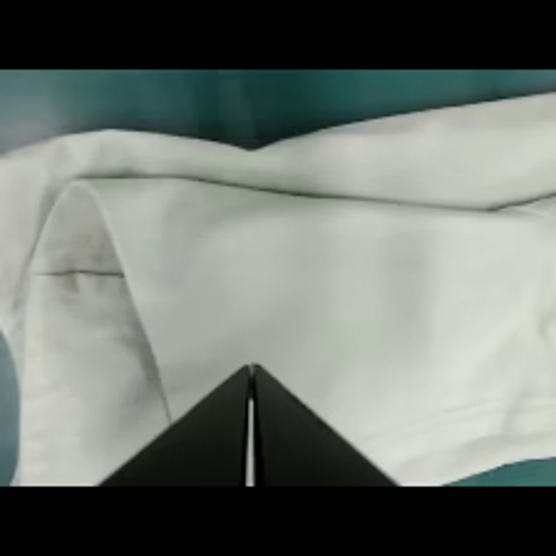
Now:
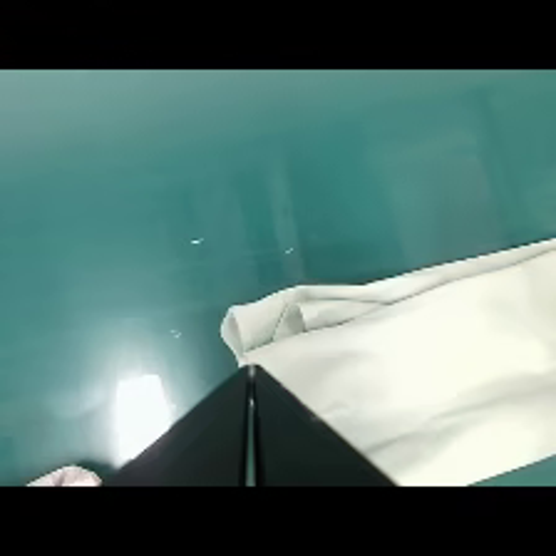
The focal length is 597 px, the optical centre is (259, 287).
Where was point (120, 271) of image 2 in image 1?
out of view
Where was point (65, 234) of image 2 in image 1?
out of view
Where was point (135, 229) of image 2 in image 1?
out of view
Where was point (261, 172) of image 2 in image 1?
out of view
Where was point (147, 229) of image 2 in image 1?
out of view
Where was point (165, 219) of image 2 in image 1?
out of view
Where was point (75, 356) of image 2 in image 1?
out of view
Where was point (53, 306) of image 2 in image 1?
out of view
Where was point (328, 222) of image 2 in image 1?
out of view
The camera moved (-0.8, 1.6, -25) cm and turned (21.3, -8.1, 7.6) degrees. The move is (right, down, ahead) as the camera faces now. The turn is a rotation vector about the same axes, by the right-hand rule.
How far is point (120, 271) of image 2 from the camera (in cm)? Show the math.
In image 1: out of view, so can't triangulate
Depth by eye ≈ 47.2 cm
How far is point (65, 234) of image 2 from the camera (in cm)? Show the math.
In image 1: out of view, so can't triangulate
Depth by eye ≈ 48.0 cm
